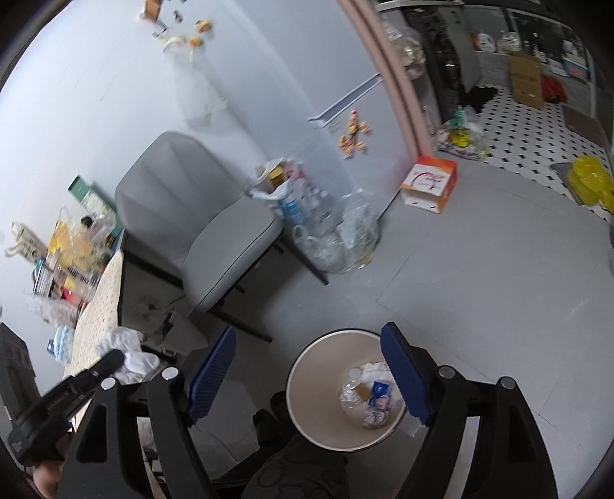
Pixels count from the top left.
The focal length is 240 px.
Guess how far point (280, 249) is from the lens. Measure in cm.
130.7 cm
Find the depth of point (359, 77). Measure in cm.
67.8 cm
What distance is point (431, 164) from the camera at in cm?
95.5 cm
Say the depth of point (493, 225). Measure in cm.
76.2 cm
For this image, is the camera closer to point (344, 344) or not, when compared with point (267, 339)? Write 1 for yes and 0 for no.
1
